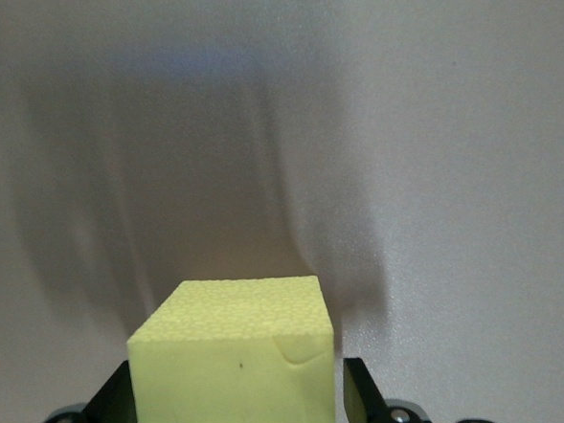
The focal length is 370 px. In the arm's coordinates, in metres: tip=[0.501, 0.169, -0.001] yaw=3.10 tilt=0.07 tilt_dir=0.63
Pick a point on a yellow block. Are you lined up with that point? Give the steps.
Yellow block: pixel (232, 382)
Where the gripper would land: (245, 359)
Gap right in the picture ≈ 0.003 m
Gap up in the picture ≈ 0.026 m, after correcting for the viewing angle (in raw pixels, the point is below the landing spot)
Picture right, in the arm's axes = (cos(yaw), sin(yaw)) = (cos(3.10), sin(3.10)) = (-0.999, 0.042)
Picture up, in the arm's axes = (-sin(yaw), cos(yaw)) = (-0.042, -0.999)
Move = gap right × picture right + gap up × picture up = 0.003 × (-0.999, 0.042) + 0.026 × (-0.042, -0.999) = (-0.004, -0.026) m
New position = tip + move = (0.501, 0.169) + (-0.004, -0.026) = (0.497, 0.143) m
Length of the move = √((-0.004)² + (-0.026)²) = 0.026 m
Lined up (within 0.02 m)? 0.026 ≥ 0.02, so no
